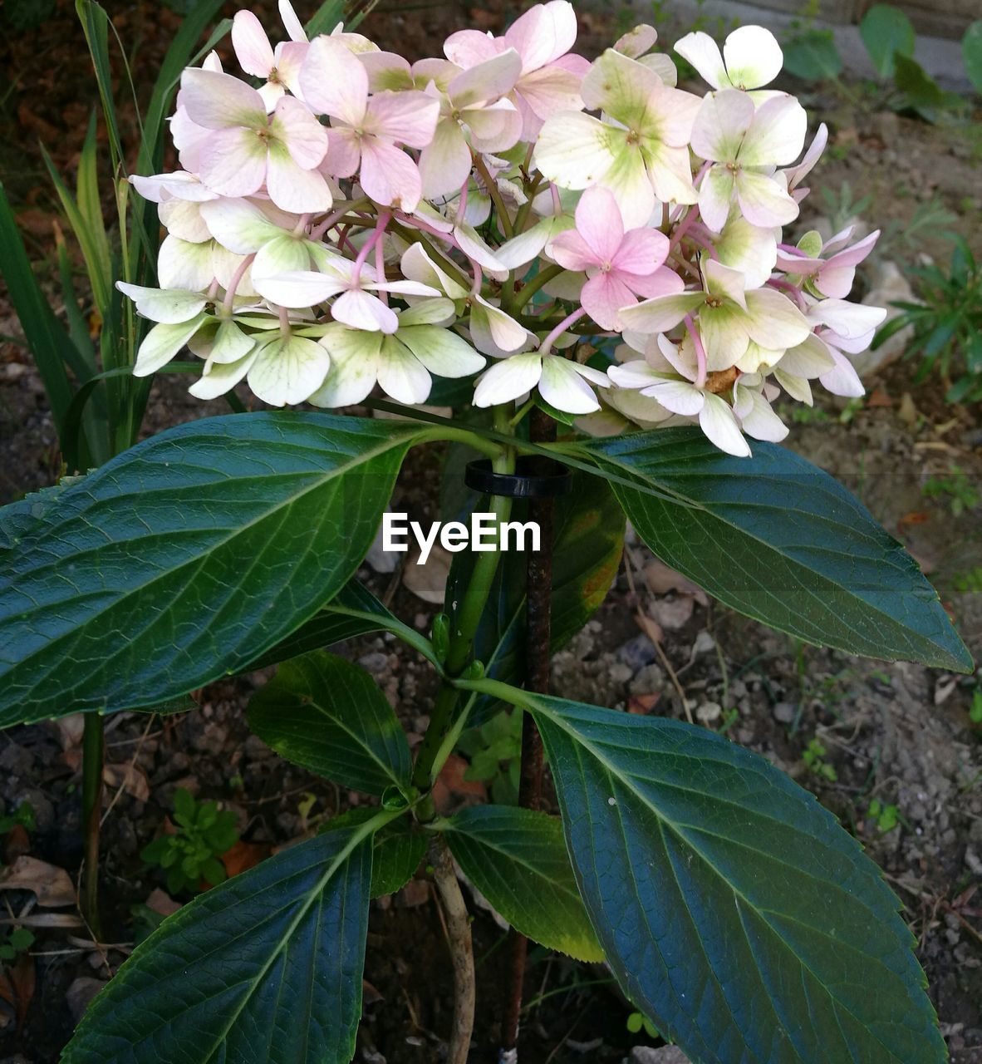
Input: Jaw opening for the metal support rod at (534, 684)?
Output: 0.6 cm
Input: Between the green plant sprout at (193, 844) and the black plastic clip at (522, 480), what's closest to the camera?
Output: The black plastic clip
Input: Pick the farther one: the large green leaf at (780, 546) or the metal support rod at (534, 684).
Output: The metal support rod
